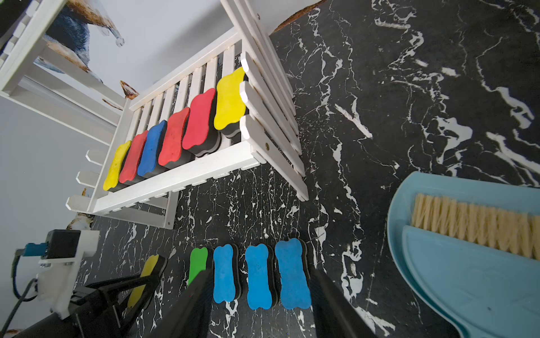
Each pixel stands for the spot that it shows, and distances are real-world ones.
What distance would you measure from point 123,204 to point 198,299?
9.59 inches

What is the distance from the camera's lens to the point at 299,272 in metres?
0.226

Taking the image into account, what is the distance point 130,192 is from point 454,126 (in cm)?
40.1

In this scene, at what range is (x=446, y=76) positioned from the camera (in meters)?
0.240

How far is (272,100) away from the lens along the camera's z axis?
0.218 metres

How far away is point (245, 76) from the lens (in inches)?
7.80

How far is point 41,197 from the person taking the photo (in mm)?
559

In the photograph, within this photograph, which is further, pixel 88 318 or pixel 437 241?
pixel 88 318

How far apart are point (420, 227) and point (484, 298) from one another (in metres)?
0.061

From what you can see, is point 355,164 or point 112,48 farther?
point 112,48

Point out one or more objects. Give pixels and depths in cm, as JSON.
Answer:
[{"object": "white shelf", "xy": [187, 172], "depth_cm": 20.1}]

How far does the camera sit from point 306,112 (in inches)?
12.99

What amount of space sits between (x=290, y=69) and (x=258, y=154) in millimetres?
298

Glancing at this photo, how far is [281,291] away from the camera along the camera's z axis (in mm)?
229

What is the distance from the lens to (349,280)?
21.6 cm

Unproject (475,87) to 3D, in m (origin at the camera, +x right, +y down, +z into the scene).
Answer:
(0.251, -0.091, 0.221)

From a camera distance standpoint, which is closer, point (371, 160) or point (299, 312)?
point (299, 312)

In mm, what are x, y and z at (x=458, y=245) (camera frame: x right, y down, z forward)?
(180, 63, 172)
